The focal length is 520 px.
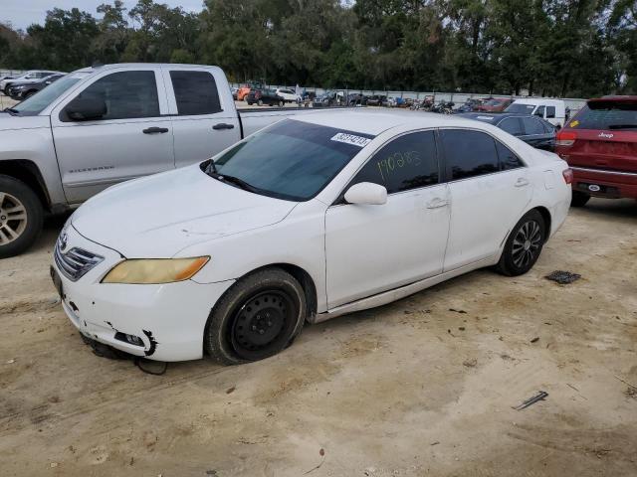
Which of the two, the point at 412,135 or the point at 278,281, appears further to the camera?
the point at 412,135

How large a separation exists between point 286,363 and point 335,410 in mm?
583

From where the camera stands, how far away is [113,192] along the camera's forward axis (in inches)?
155

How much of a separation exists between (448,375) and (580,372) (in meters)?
0.94

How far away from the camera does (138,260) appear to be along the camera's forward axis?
2938mm

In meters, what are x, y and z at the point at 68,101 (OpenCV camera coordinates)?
(-2.57, -1.41, 5.35)

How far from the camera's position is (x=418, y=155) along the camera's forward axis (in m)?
4.05

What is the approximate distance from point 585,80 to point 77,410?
57181 millimetres

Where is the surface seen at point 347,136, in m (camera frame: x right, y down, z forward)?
(0.22, -0.77, 3.94)

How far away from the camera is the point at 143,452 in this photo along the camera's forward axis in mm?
2629

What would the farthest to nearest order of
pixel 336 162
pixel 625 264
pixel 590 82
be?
pixel 590 82
pixel 625 264
pixel 336 162

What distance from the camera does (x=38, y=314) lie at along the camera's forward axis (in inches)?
159

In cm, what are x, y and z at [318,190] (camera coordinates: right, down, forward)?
(0, -33, 354)

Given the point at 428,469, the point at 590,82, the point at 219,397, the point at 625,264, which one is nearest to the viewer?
the point at 428,469

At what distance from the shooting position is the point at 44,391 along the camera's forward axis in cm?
308

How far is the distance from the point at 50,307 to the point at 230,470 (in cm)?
243

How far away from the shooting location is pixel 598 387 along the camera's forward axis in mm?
3387

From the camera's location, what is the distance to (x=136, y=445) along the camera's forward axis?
2674 millimetres

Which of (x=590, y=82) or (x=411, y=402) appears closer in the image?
(x=411, y=402)

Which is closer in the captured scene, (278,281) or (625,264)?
(278,281)

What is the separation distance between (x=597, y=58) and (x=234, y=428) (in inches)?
2219

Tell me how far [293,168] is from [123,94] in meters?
2.91

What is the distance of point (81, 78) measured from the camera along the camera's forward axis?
219 inches
